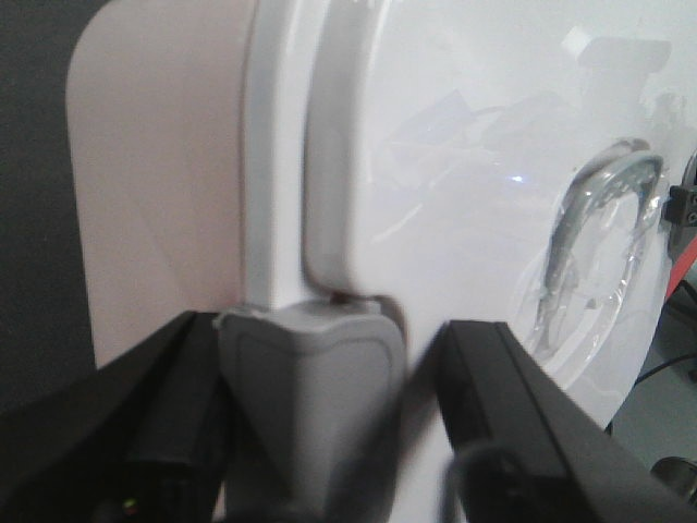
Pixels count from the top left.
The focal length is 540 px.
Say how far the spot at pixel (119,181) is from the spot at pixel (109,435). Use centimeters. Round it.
Straight line: 6 cm.
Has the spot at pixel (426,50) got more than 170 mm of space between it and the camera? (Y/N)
N
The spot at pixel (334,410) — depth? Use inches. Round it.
Roughly 4 in from the viewpoint.
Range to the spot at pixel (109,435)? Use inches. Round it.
3 in, roughly.
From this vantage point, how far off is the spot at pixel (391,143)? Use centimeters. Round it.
Approximately 9 cm.
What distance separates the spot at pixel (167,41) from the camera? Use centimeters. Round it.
Around 9 cm.
